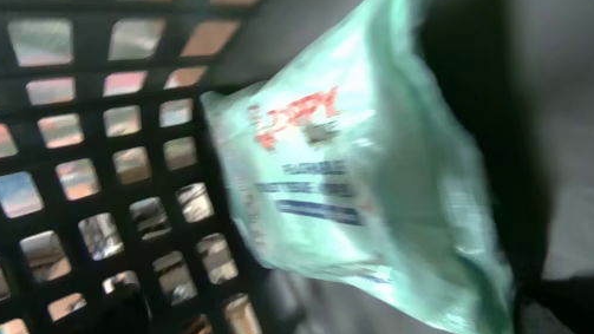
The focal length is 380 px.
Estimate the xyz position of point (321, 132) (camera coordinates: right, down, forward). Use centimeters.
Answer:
(0.6, -0.8, 9.4)

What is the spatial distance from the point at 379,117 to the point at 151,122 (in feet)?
0.426

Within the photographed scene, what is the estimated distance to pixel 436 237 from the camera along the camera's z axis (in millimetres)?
82

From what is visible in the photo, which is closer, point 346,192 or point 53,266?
point 346,192

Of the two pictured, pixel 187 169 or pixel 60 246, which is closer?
pixel 60 246

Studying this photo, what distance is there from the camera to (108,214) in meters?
0.181

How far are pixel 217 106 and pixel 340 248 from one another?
0.077 metres

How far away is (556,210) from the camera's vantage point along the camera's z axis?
0.232 ft

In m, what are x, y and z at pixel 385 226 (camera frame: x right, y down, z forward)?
(0.020, 0.013, 0.085)

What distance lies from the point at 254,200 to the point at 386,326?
6.7 cm

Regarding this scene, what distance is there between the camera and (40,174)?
6.60 inches

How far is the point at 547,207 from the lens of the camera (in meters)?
0.073

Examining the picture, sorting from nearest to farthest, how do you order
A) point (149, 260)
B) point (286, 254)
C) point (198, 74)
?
1. point (286, 254)
2. point (198, 74)
3. point (149, 260)

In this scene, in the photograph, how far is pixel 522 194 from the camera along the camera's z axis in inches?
3.02

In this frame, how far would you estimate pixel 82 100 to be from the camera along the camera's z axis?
15.1 cm

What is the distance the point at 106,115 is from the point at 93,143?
0.018 meters

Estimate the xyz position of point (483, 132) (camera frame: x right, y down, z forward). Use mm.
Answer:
(40, -7, 80)

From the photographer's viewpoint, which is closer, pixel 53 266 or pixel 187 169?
pixel 53 266

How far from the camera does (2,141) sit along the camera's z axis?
15.4 centimetres

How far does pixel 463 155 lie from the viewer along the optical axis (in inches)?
2.93

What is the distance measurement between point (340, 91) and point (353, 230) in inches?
1.38

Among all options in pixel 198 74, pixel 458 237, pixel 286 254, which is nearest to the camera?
pixel 458 237
